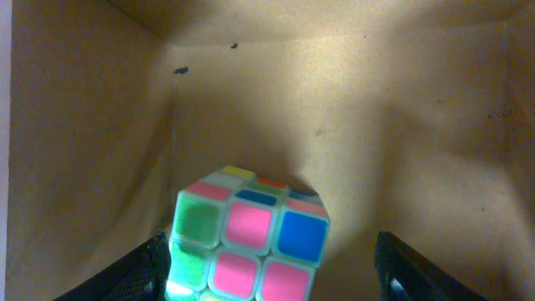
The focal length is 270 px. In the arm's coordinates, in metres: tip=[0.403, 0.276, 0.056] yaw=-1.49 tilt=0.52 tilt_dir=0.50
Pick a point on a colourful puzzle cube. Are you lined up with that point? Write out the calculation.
Colourful puzzle cube: at (246, 218)
Where the gripper would land: (266, 247)
Gap right in the picture ≈ -0.007 m
Gap up in the picture ≈ 0.010 m
Picture right, in the arm's axes = (cos(yaw), sin(yaw)) = (cos(-1.49), sin(-1.49)) = (0.081, -0.997)
Picture up, in the arm's axes = (-sin(yaw), cos(yaw)) = (0.997, 0.081)
Move = gap right × picture right + gap up × picture up = -0.007 × (0.081, -0.997) + 0.010 × (0.997, 0.081) = (0.009, 0.008) m
Goal = tip + move = (0.403, 0.276) + (0.009, 0.008) = (0.412, 0.284) m
Length of the move = √(0.009² + 0.008²) = 0.012 m
Lined up (within 0.02 m)? 0.012 < 0.02, so yes
